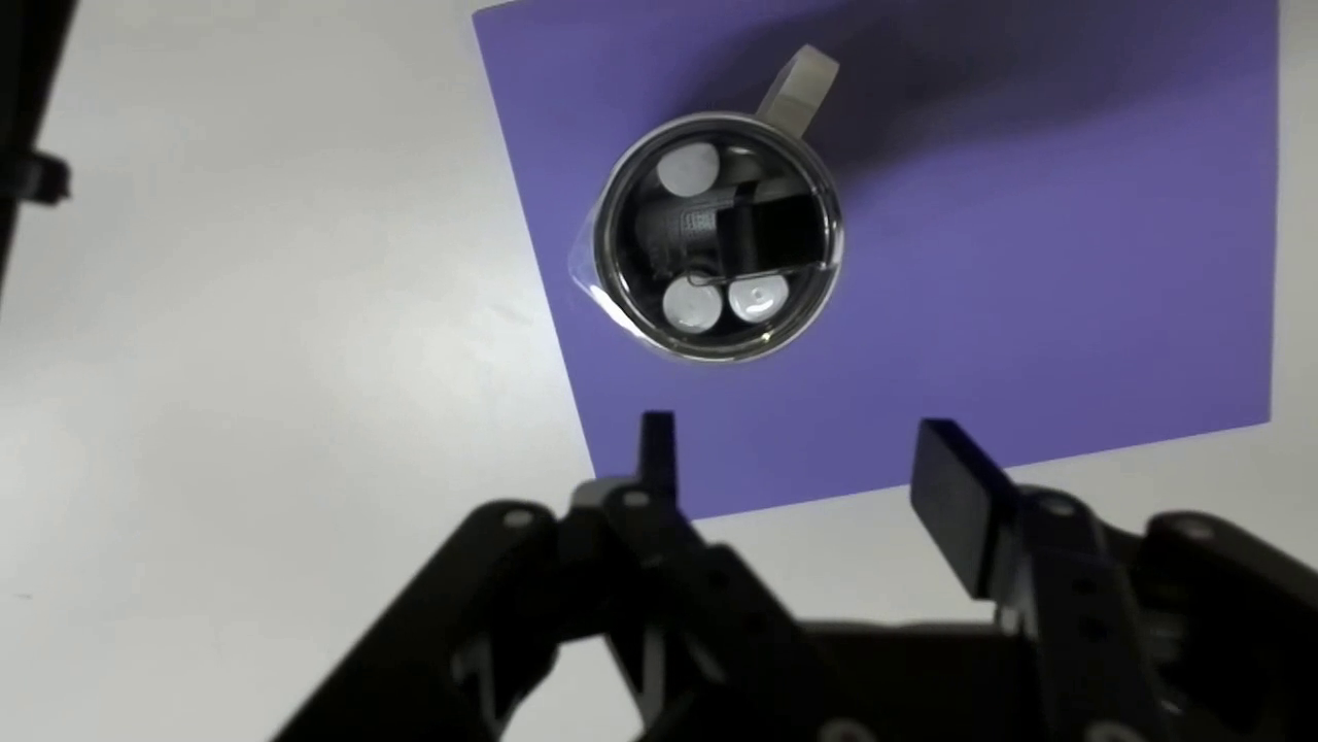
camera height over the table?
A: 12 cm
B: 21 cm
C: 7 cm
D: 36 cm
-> D
